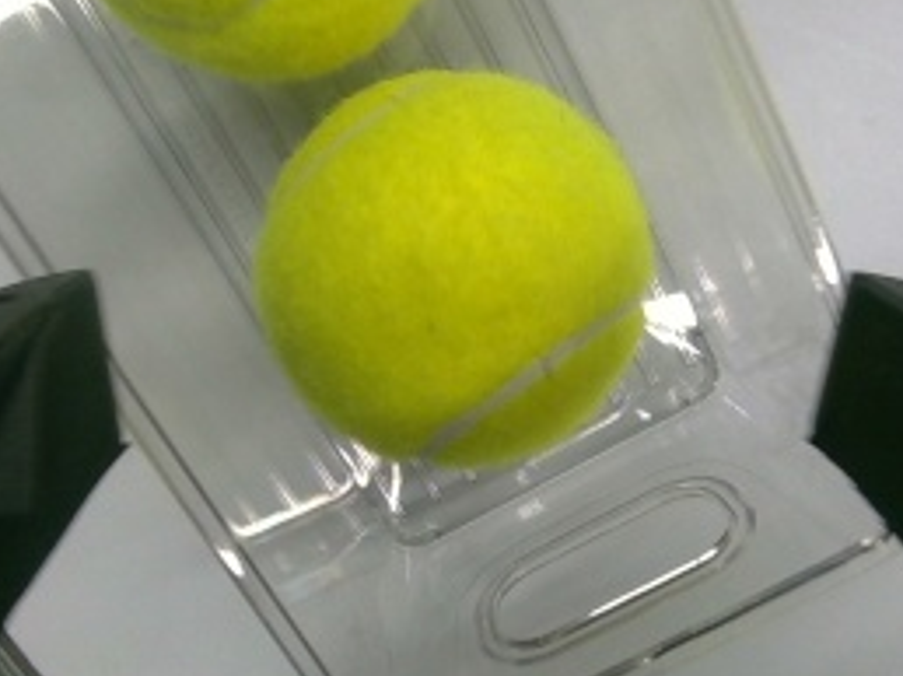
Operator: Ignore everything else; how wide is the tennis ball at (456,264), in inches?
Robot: Something like 2.5 inches.
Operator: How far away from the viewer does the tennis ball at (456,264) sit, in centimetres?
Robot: Maybe 10.9 centimetres.
